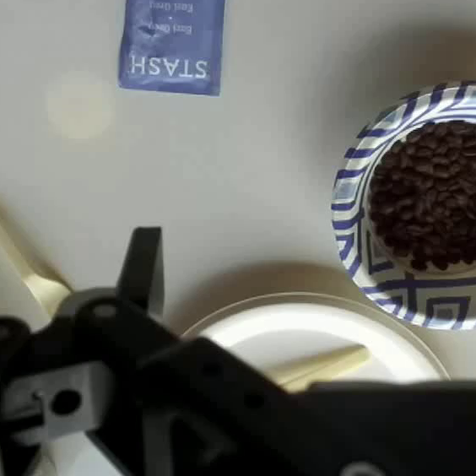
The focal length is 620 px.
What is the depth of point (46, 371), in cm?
11.0
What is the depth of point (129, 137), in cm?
40.7
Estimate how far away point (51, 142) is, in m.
0.41
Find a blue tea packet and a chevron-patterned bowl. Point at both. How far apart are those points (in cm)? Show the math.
Blue tea packet: at (174, 14), depth ≈ 38.4 cm
Chevron-patterned bowl: at (436, 300), depth ≈ 39.3 cm
Gap across the image ≈ 24.4 cm
Depth gap = 39.3 − 38.4 = 0.9 cm
Total distance = √(gap across the image² + depth gap²) = √(24.4² + 0.9²) = 24.4 cm
